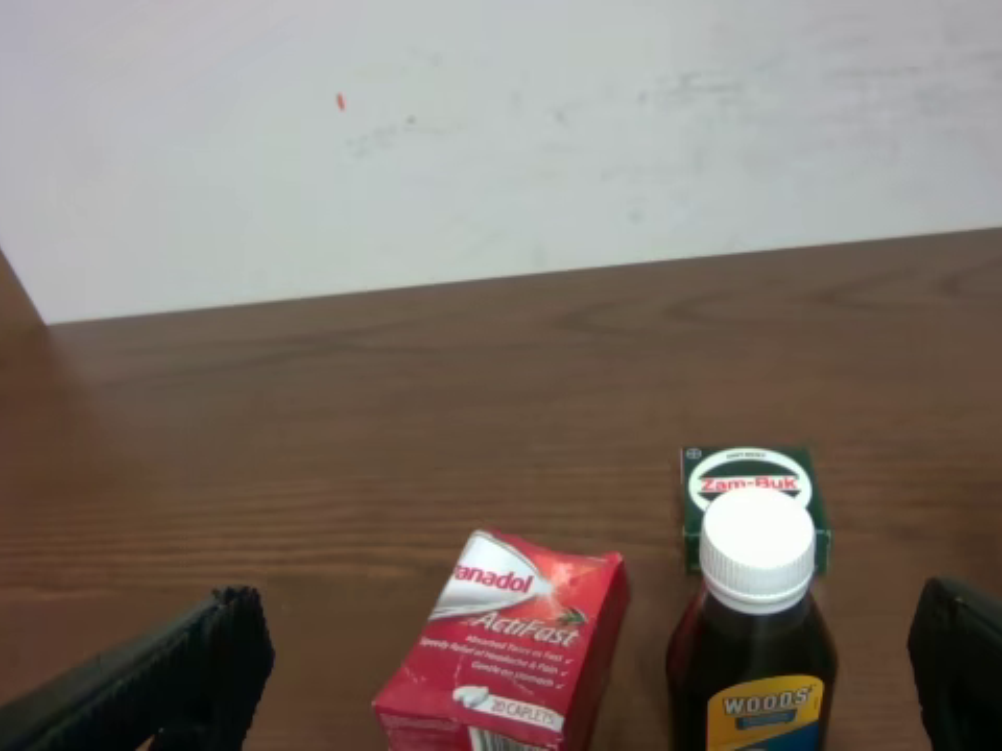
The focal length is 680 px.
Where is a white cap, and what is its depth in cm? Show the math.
Position in the image: (756, 551)
Edge pixels: (757, 489), (757, 612)
Size in the image = 612 - 489 = 123 px
Real size: about 3.3 cm
Depth = focal length * real size / size in the image = 680 * 3.3 / 123 = 18.2 cm
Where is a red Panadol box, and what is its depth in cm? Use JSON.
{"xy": [495, 687], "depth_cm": 23.4}
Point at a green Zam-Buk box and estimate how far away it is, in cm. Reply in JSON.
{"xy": [719, 470], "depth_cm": 32.8}
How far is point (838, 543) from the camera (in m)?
0.317
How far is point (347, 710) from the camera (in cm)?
27.4
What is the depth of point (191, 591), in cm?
34.0
